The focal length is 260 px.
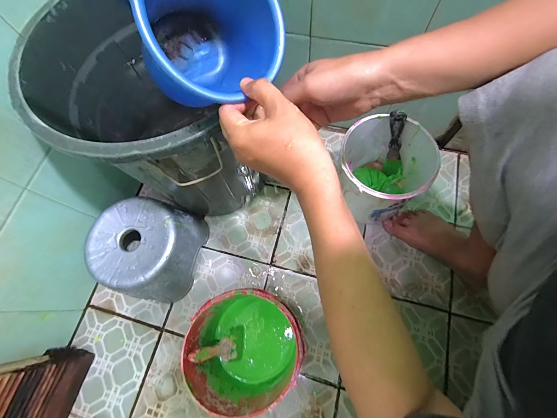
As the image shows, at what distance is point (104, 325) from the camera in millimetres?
607

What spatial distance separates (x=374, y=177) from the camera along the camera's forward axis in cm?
61.8

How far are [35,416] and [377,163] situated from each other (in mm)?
868

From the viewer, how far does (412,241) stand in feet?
1.97

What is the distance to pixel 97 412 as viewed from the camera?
0.55m

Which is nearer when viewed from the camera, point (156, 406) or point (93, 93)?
point (93, 93)

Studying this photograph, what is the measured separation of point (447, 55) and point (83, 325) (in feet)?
2.75

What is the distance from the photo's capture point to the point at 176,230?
1.784 ft

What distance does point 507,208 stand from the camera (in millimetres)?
315

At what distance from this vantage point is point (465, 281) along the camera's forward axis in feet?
1.93

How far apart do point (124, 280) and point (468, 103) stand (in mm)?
609

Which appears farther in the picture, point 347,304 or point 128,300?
point 128,300

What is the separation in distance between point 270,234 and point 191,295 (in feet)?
0.77

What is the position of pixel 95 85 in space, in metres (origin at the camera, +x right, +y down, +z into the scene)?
(-0.351, -0.236, 0.502)

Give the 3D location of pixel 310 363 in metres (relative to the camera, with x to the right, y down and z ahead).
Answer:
(0.069, 0.332, 0.560)

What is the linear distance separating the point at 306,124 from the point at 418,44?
0.469 feet

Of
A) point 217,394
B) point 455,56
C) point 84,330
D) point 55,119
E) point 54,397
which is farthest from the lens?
point 84,330

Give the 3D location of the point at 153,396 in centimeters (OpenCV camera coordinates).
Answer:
(-26.4, 39.6, 55.4)

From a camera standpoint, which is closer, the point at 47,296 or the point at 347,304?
the point at 347,304

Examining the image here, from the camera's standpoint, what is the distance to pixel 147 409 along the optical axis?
1.799 feet

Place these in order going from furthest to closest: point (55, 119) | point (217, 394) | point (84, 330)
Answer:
point (84, 330), point (217, 394), point (55, 119)

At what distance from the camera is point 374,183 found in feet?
2.01

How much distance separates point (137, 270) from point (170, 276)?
0.06 m
